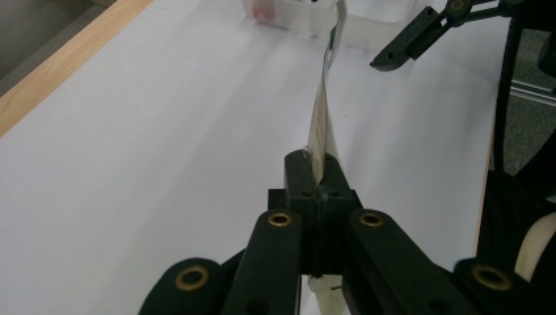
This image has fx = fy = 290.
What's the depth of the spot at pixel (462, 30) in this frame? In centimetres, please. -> 37.4
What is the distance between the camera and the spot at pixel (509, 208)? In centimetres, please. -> 30.9
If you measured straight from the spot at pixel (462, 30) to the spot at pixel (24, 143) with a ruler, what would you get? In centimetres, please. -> 55.7
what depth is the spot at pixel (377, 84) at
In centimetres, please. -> 33.7
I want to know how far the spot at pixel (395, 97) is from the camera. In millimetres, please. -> 327
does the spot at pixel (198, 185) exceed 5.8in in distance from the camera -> Yes
